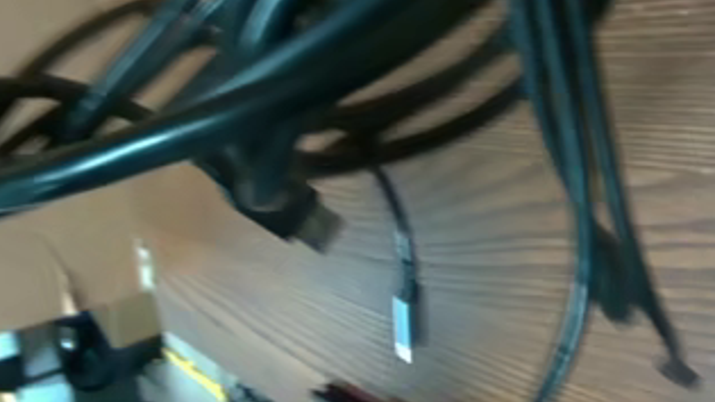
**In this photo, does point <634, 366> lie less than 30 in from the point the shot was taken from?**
yes

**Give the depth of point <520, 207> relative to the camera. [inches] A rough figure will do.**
16

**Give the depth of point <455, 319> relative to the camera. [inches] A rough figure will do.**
18

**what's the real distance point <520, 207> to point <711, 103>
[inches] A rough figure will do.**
5

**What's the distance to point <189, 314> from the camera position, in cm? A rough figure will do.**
84

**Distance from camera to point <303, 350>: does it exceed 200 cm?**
no

